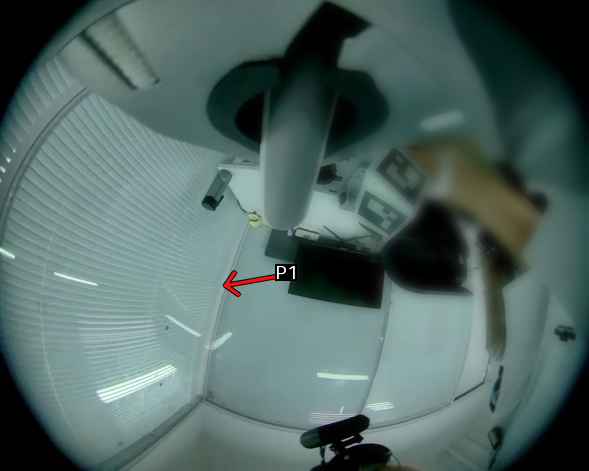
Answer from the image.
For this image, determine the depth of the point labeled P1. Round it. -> 97cm.
